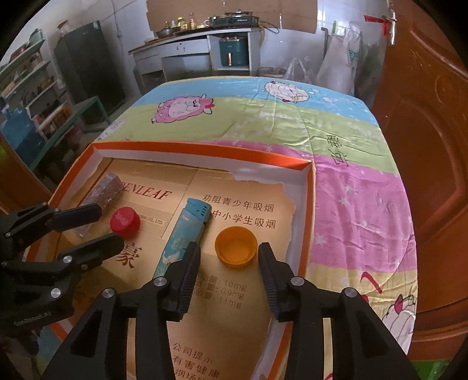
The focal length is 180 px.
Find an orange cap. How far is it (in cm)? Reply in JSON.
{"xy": [236, 245], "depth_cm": 13.2}
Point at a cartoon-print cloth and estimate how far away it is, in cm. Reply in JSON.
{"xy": [363, 245], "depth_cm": 12.8}
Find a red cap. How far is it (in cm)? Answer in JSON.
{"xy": [125, 219], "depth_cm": 14.4}
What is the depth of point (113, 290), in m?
0.066
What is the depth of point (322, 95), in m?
0.290
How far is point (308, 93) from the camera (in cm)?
29.1
